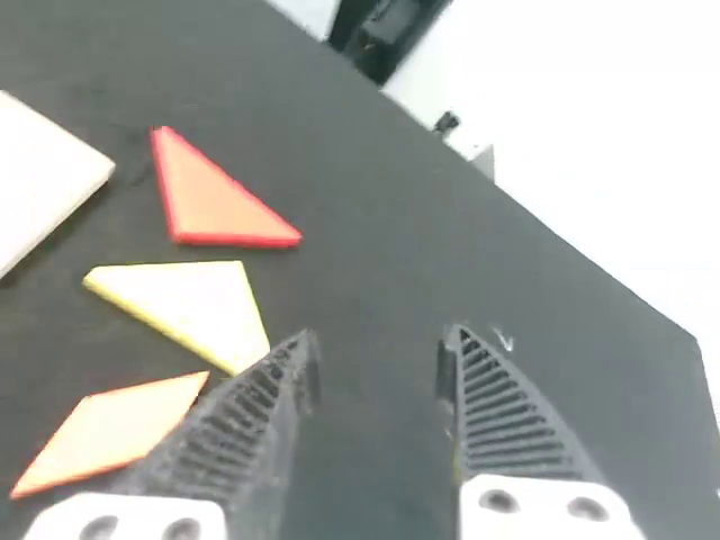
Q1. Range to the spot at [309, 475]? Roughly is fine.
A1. 23 cm

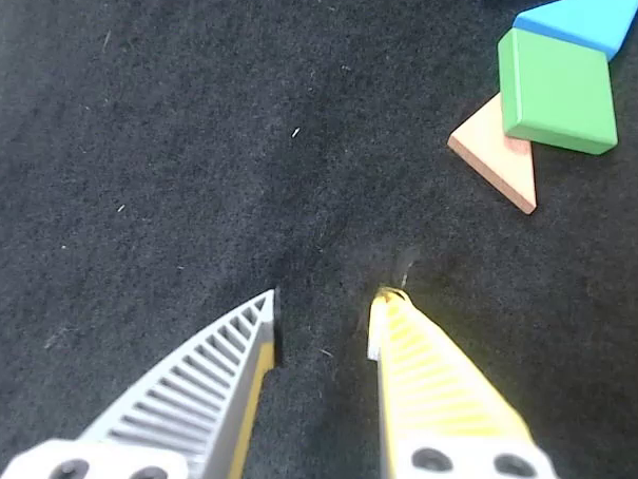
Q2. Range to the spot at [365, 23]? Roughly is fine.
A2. 17 cm

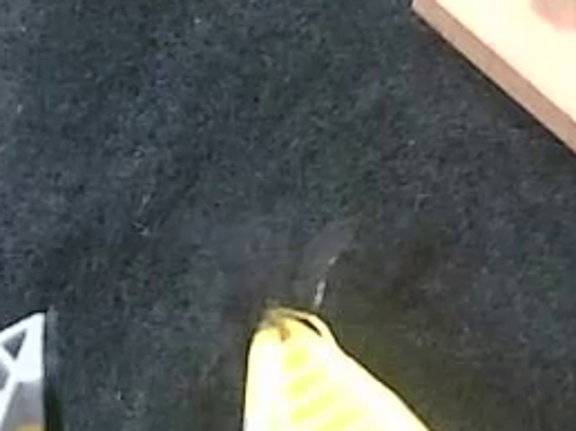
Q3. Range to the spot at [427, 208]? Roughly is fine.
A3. 16 cm

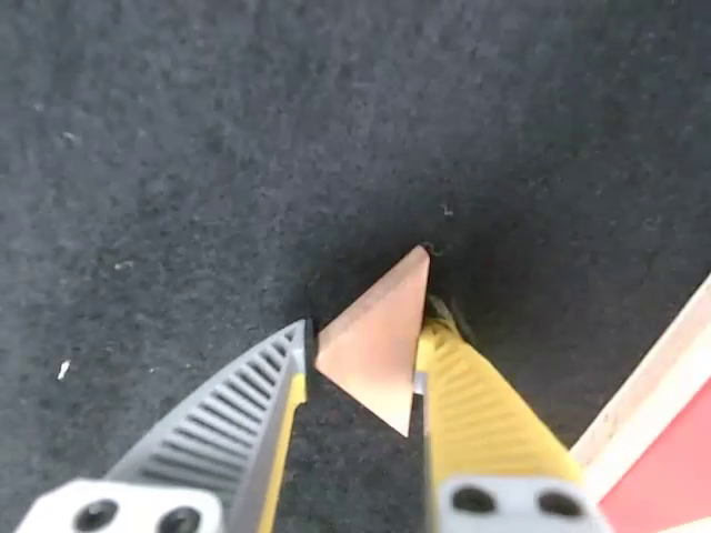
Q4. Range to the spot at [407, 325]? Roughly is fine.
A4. 11 cm

